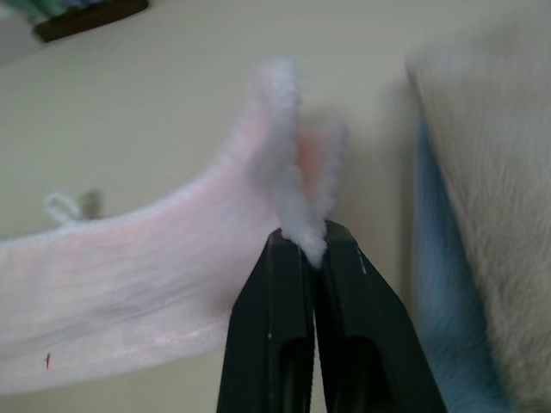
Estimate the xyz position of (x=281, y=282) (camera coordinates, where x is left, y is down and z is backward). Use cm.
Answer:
(-0.2, 1.5, -6.7)

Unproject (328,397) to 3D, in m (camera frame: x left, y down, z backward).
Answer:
(-0.012, 0.039, -0.068)

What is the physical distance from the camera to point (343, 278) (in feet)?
0.219

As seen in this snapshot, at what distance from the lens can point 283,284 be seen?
6.6 cm

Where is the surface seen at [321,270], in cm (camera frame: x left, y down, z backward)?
(-1.1, 1.4, -7.2)

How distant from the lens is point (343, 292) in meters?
0.064

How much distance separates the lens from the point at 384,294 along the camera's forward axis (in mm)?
65

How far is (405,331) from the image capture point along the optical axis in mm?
61

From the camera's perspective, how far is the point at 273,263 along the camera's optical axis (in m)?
0.070

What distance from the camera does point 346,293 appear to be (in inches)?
2.52

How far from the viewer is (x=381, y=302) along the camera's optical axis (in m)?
0.064

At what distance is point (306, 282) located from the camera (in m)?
0.070
